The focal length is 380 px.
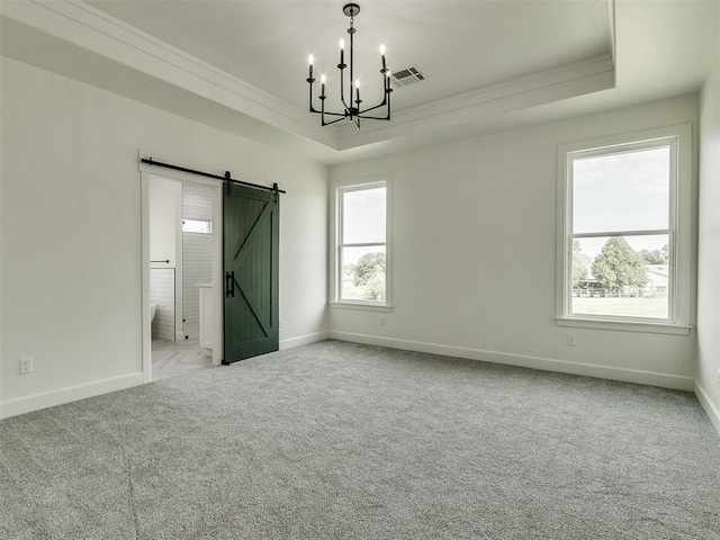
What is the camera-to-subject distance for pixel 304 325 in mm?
5797

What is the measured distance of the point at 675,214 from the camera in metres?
3.66

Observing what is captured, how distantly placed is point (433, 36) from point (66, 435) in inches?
164

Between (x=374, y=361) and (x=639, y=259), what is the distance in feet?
10.2

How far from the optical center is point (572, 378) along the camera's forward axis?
398 cm

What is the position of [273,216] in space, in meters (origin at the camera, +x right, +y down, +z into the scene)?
(-1.20, -0.75, 5.26)

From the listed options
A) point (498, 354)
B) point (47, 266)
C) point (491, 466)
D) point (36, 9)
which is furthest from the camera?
point (498, 354)

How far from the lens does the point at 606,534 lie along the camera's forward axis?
5.44ft

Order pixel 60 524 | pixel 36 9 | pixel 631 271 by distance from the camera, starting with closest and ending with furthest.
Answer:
pixel 60 524
pixel 36 9
pixel 631 271

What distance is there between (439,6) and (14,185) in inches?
141

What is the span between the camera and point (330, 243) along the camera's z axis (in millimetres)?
6203

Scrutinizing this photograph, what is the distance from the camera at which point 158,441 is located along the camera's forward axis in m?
2.52

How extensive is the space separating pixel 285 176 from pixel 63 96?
2651 mm

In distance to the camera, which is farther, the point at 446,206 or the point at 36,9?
the point at 446,206

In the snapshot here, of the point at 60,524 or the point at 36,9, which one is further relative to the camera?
the point at 36,9

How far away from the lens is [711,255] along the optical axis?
2.99 m

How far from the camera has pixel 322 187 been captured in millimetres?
6078

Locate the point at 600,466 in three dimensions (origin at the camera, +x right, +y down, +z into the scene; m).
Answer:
(1.42, 1.16, 2.23)

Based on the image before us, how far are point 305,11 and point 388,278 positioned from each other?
349cm

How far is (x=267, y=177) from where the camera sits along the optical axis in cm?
518

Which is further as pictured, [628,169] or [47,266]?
[628,169]

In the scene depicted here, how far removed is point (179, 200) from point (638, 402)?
6.63 metres

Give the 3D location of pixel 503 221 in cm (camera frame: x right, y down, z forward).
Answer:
(176, -60, 462)
